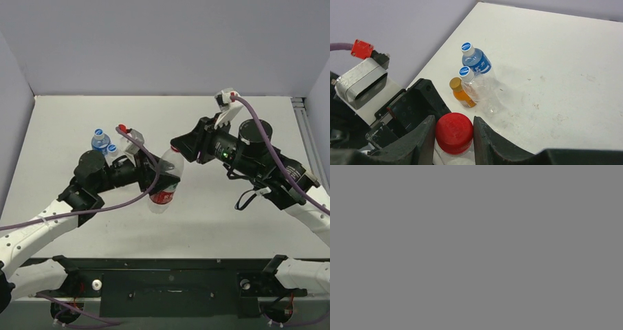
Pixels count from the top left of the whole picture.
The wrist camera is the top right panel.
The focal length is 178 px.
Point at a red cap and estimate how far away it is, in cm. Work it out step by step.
Position in the image: (453, 131)
Edge pixels: (454, 112), (454, 154)
Apparent size = 154 - 112 = 42 px
True size ≈ 3.2 cm
Depth = focal length × true size / apparent size = 178 × 3.2 / 42 = 13.6 cm
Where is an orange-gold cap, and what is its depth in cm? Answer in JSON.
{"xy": [455, 83], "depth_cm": 53.2}
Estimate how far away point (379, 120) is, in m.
0.20
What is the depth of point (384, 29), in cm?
65.5
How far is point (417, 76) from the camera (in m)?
0.81
